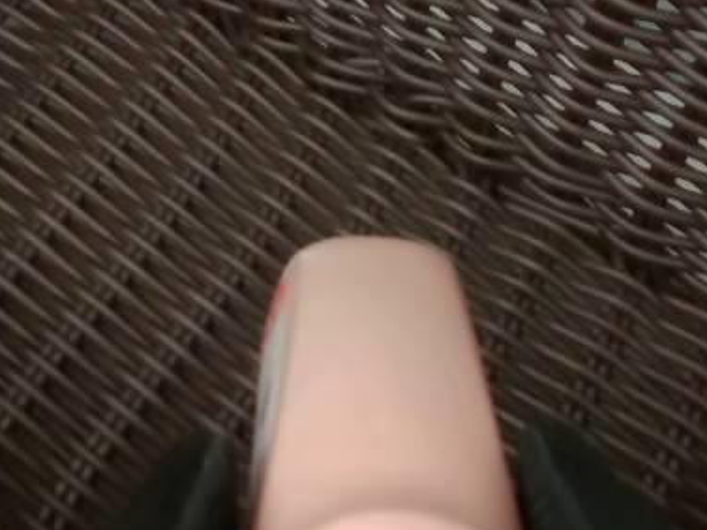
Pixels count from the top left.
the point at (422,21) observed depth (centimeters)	25
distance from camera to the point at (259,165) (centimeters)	27
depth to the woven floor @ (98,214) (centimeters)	27
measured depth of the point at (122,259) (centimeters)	27
